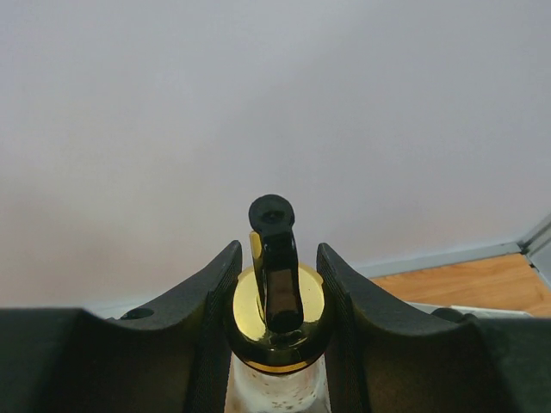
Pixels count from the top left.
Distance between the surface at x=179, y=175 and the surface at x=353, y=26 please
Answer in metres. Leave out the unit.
0.198
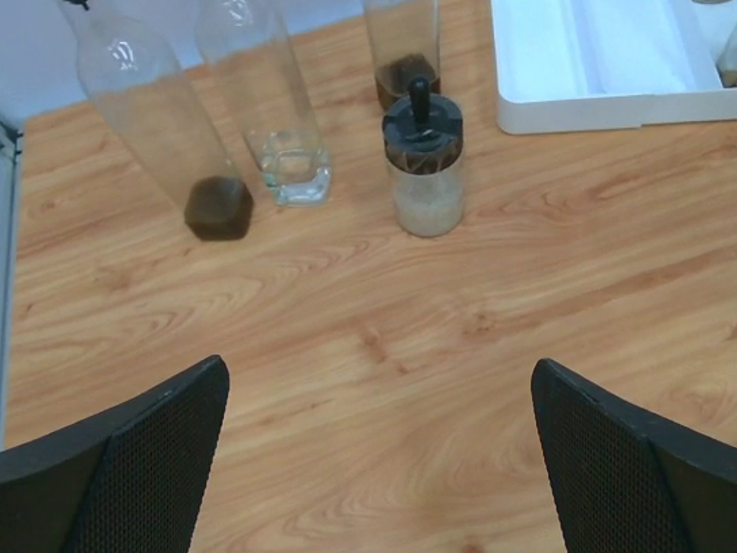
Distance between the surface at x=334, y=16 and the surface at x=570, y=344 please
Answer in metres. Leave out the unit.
0.500
